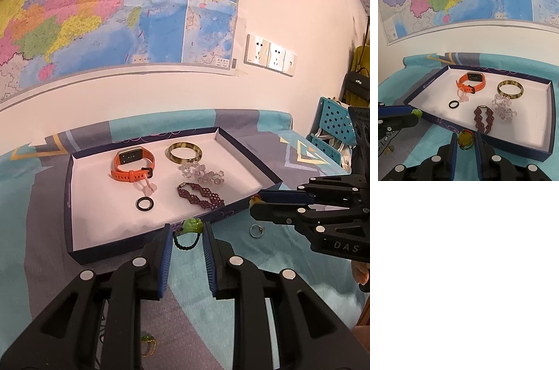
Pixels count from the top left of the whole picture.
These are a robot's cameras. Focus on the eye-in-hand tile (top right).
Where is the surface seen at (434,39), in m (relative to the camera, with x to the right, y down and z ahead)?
(-0.130, -0.210, 0.433)

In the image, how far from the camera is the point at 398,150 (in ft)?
0.572

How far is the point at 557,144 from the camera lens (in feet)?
0.458

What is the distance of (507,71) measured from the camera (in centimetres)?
28.3

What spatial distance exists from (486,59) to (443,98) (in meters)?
0.185

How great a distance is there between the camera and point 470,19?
328 mm

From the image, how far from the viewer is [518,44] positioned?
1.002ft

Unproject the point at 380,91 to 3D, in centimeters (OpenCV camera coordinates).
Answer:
(-34.8, -0.7, 37.9)

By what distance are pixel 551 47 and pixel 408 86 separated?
451 mm

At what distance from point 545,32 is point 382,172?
48.4cm

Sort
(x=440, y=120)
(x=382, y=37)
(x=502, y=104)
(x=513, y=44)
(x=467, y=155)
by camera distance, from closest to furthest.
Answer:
(x=467, y=155)
(x=440, y=120)
(x=502, y=104)
(x=513, y=44)
(x=382, y=37)

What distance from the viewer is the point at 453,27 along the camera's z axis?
371 mm

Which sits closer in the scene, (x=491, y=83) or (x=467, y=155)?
(x=467, y=155)

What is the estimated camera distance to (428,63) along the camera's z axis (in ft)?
1.605

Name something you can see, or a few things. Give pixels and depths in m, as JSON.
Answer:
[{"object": "yellow stone", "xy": [465, 139], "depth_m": 0.113}]

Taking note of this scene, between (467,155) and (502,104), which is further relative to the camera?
(502,104)

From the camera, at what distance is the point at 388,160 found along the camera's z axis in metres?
0.156

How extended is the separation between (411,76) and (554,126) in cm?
46.5
